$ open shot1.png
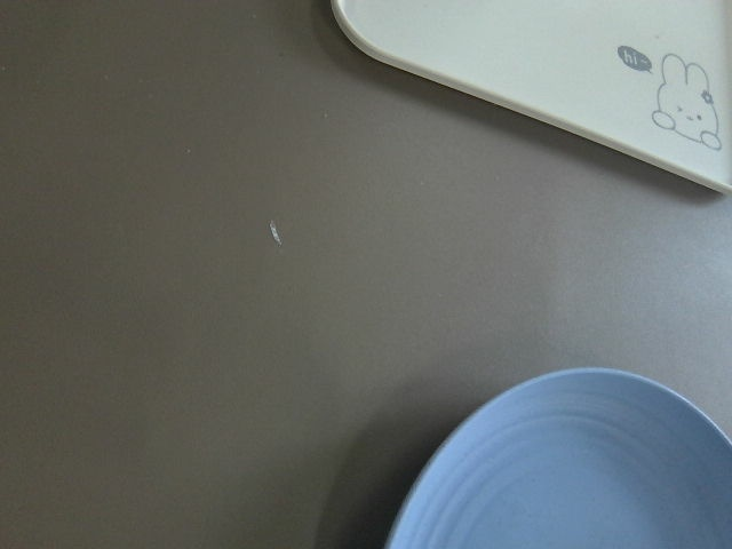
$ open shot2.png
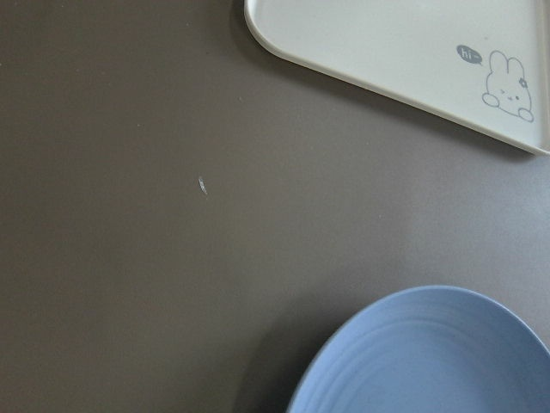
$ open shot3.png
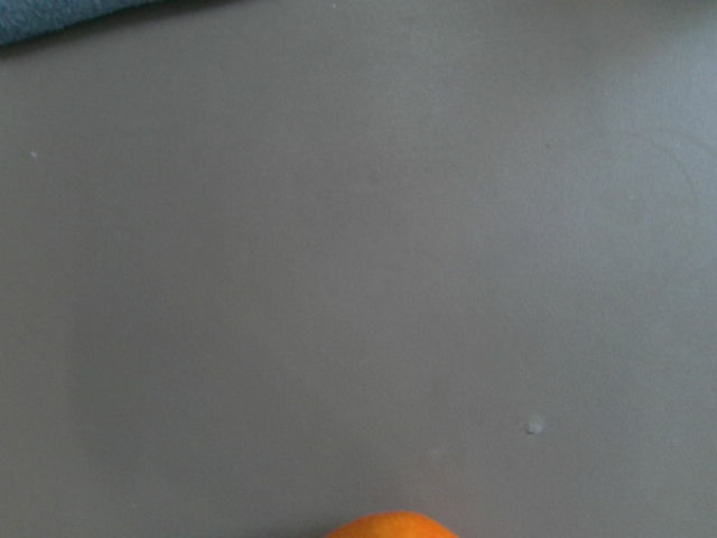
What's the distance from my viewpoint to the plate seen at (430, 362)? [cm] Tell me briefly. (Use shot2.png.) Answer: Maybe 26.5cm.
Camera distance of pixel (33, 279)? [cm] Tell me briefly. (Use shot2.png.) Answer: Around 20.3cm.
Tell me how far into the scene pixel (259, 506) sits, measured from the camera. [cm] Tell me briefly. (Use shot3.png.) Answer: About 17.8cm from the camera.
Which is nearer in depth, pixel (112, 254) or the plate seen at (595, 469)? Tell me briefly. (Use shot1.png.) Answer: Pixel (112, 254) is in front.
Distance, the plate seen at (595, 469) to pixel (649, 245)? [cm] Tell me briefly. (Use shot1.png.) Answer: About 13.8cm.
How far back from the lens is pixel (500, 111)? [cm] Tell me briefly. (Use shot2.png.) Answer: It's roughly 35.0cm from the lens.
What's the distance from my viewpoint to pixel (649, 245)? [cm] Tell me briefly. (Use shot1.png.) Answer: It's 31.7cm away.
